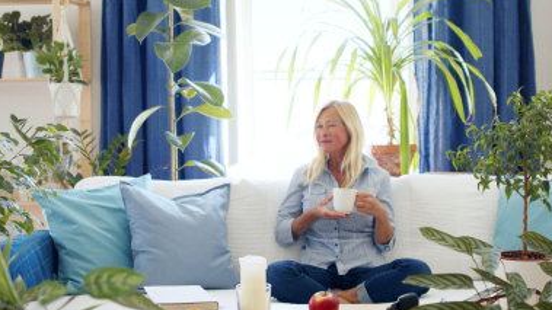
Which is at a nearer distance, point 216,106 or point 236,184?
point 236,184

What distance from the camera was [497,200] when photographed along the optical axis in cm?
260

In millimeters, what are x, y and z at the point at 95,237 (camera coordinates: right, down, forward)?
(-604, 278, 2447)

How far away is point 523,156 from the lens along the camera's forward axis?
180cm

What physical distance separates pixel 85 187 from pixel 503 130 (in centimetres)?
164

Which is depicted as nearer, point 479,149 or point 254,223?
point 254,223

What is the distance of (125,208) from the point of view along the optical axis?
98.3 inches

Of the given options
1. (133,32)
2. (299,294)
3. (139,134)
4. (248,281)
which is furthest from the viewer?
(139,134)

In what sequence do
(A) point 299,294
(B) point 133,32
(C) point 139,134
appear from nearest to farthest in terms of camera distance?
(A) point 299,294, (B) point 133,32, (C) point 139,134

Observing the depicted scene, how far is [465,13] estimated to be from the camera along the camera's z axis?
3512 mm

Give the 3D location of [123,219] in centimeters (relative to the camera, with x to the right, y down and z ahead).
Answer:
(-53, 22, 253)

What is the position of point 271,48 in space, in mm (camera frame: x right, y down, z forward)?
(-23, -582, 3917)

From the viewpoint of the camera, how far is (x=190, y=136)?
321 cm

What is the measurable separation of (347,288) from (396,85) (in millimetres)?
1413

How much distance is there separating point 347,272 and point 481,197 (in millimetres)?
584

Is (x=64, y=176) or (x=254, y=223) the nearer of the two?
(x=254, y=223)

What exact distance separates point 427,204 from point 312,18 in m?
1.52

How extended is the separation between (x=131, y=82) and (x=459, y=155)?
2.18 meters

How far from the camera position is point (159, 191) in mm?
2728

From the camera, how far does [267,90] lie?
395 centimetres

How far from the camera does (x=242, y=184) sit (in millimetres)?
2710

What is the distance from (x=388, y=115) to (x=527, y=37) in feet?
2.98

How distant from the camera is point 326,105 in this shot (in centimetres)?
271
